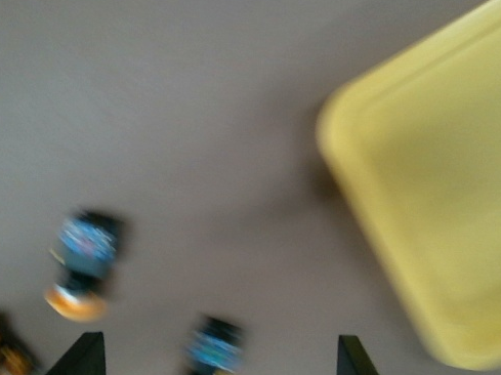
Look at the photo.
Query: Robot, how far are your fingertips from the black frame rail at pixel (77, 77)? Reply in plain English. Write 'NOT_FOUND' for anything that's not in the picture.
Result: NOT_FOUND
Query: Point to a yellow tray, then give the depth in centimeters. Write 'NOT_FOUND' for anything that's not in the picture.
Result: (474, 188), 31.0 centimeters
